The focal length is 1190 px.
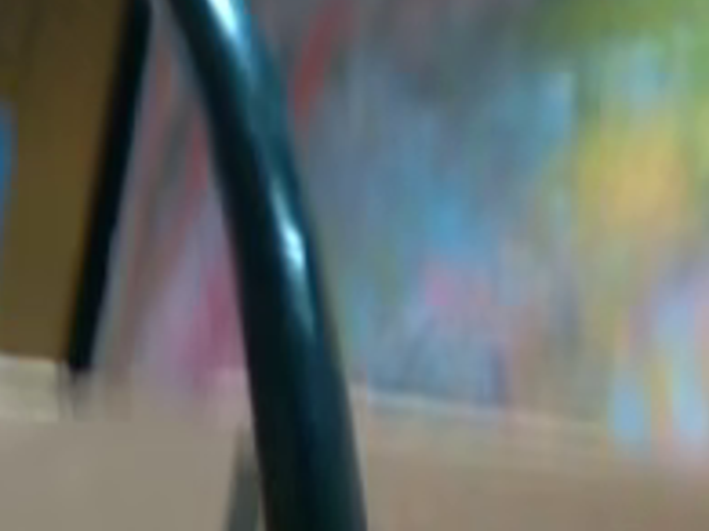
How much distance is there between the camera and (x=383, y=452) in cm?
61.5

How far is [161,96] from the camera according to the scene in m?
2.277

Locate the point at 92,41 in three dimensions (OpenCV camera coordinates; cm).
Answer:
(-53.4, -45.8, 242.4)

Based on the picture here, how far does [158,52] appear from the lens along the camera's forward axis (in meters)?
2.367

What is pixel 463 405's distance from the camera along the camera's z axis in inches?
55.70

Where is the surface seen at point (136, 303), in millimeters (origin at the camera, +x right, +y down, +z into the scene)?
(-404, 71, 2204)

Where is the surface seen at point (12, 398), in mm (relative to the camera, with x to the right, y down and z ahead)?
(-146, 57, 506)

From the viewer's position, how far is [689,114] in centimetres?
122.3

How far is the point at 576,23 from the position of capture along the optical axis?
1.384 meters

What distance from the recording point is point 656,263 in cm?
122.3

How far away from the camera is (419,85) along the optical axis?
1.606 metres

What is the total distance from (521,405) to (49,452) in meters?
0.891

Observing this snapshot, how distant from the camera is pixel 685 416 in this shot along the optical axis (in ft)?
3.798

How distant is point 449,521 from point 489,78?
3.074 ft
